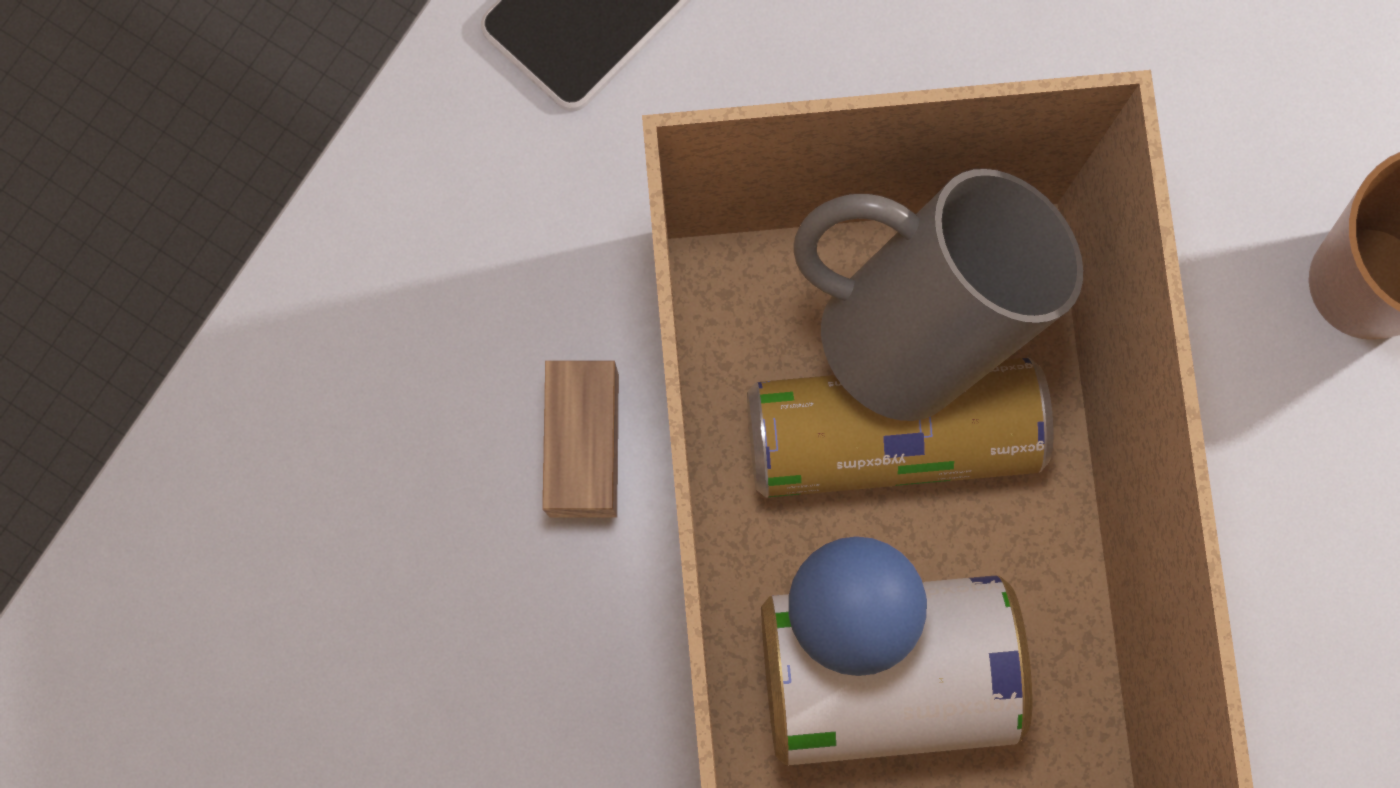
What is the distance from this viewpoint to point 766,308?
0.840m

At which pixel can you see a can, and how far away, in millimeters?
[884, 451], 777 millimeters

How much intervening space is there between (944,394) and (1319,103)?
27.3 centimetres

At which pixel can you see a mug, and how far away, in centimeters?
(920, 300), 69.8 centimeters

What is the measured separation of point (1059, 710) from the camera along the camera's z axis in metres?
0.805

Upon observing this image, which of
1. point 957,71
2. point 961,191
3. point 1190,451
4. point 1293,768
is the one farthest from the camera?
point 957,71

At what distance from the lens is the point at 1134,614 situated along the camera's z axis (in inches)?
30.26

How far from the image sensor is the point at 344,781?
806mm

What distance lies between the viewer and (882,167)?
0.762 m

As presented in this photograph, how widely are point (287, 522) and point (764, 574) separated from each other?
227 mm

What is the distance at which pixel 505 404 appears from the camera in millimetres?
836

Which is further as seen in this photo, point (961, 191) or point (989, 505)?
point (989, 505)

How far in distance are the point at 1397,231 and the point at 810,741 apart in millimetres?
377

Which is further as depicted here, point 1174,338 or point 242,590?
point 242,590

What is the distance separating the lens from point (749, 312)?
0.840 metres

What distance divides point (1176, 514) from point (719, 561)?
224 millimetres

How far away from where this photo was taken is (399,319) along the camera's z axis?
33.22 inches

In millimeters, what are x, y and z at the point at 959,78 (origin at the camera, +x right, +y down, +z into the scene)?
(128, -156, 862)

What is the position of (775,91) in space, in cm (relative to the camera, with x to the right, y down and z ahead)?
(3.7, -14.9, 86.2)
